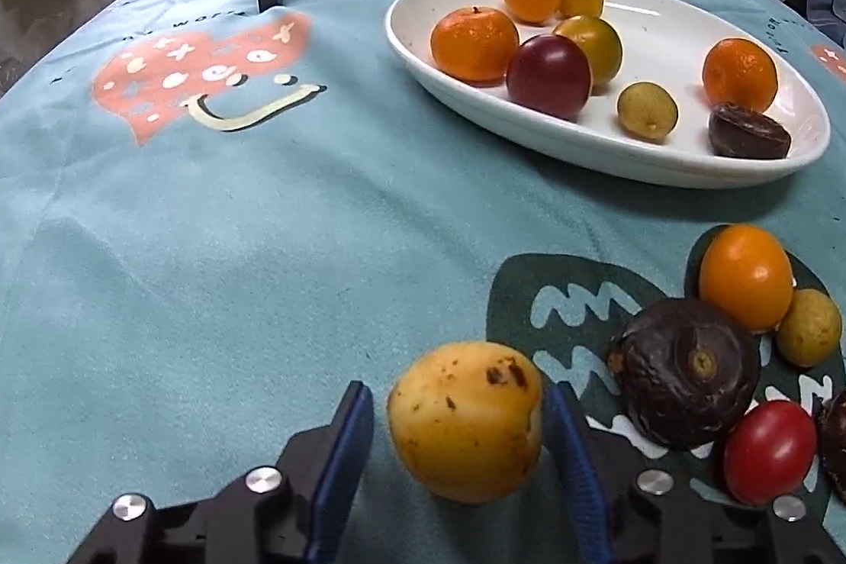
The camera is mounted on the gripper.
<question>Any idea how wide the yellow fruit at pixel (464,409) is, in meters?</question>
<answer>0.034 meters.</answer>
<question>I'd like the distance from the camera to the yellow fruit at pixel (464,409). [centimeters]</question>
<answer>9.4 centimeters.</answer>
